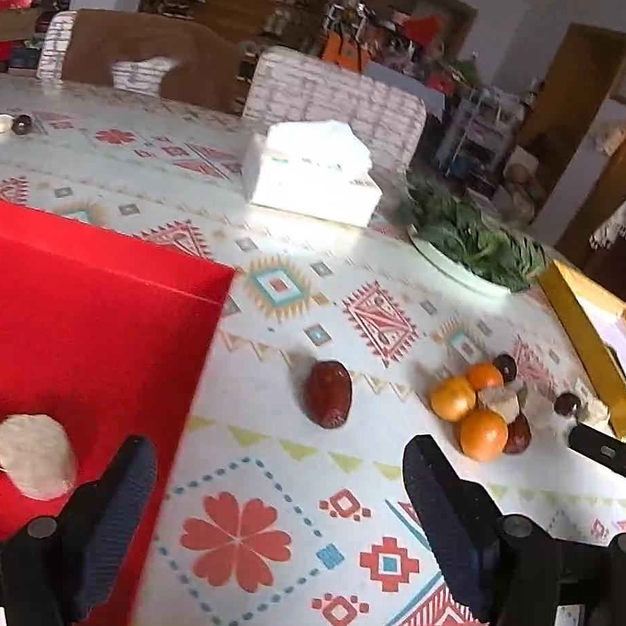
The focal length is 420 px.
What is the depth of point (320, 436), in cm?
25.0
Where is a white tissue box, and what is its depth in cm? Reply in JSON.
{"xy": [276, 181], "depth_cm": 40.6}
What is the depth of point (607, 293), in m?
0.567
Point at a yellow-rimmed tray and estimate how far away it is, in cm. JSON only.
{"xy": [596, 307], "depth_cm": 58.1}
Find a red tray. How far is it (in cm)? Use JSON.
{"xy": [74, 322], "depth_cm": 24.6}
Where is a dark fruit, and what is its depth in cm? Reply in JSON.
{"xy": [329, 381], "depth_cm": 25.4}
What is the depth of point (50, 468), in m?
0.152
